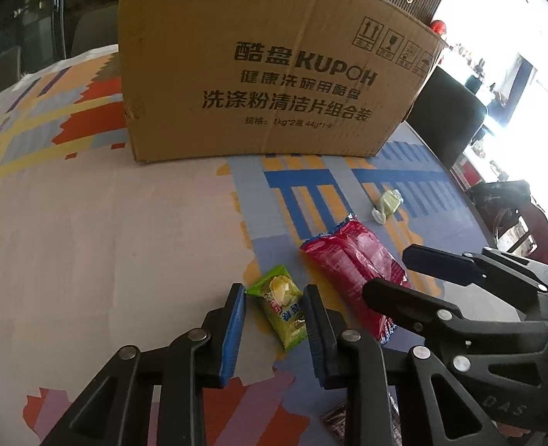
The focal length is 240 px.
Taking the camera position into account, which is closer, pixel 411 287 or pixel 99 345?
pixel 99 345

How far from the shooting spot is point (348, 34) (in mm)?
106

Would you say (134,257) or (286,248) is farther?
(286,248)

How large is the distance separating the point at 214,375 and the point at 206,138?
0.147 m

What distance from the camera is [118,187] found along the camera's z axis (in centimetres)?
14.3

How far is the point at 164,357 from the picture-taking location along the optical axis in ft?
0.220

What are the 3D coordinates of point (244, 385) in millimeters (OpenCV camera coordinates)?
(-15, 82, 99)

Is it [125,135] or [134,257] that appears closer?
[134,257]

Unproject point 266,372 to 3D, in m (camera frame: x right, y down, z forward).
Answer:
(-0.004, 0.077, 0.105)

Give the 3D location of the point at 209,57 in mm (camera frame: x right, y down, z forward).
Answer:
(-36, -92, 105)

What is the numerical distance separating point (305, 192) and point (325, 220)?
2.8 centimetres

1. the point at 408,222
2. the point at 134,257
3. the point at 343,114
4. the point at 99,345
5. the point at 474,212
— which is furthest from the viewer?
the point at 474,212

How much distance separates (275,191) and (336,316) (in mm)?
105

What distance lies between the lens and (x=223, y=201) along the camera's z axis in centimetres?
15.8

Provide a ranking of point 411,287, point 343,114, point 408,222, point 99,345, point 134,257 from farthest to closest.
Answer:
point 408,222, point 343,114, point 411,287, point 134,257, point 99,345

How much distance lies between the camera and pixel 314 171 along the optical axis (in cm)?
19.7

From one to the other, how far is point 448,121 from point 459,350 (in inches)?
27.39

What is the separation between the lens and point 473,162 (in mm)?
1336

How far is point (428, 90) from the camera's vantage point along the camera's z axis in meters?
0.517

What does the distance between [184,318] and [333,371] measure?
81mm

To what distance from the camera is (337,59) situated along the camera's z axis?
0.123 meters

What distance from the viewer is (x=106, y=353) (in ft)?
0.286

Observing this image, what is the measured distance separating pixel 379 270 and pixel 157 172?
16.8 cm
